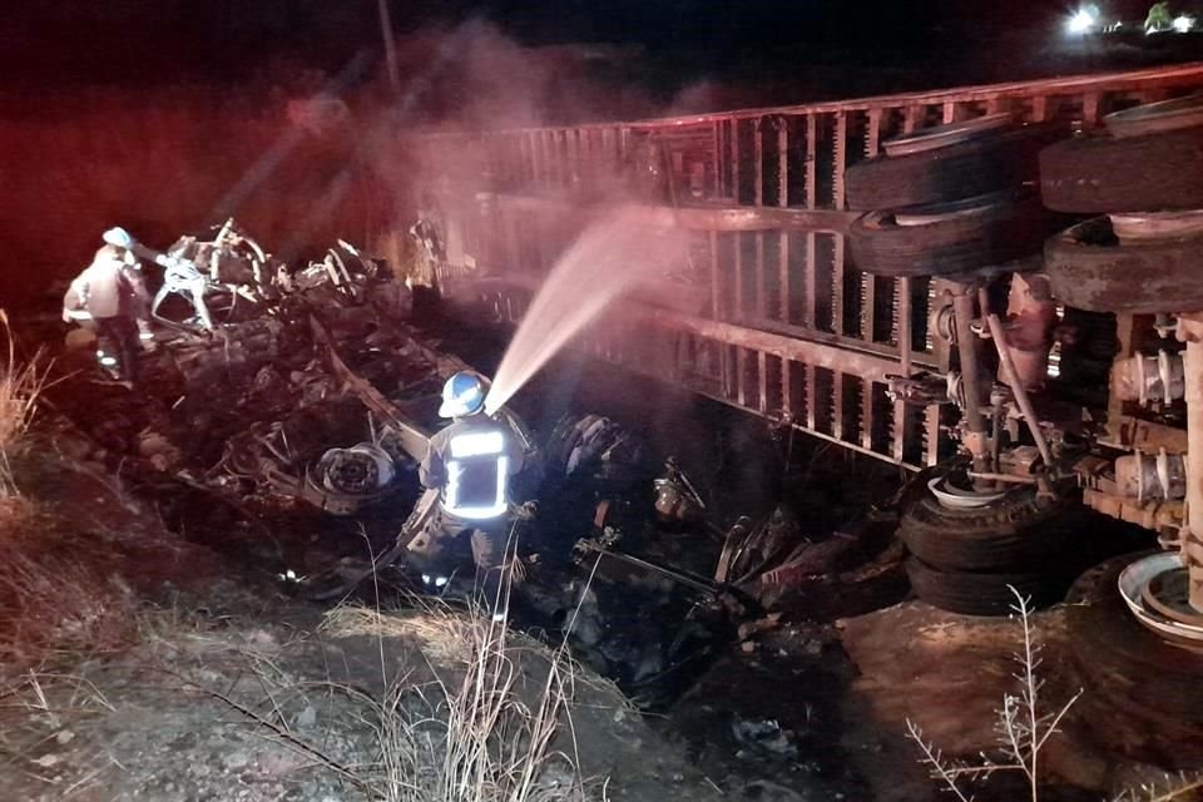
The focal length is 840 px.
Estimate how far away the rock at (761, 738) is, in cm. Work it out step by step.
Edges: (732, 726), (796, 744)
Physical size ≈ 31.0 cm
Size in pixels = √((796 − 732)² + (744 − 726)²) = 66 px
Depth = focal length × physical size ÷ size in pixels = 840 × 31.0 ÷ 66 = 394.5 cm
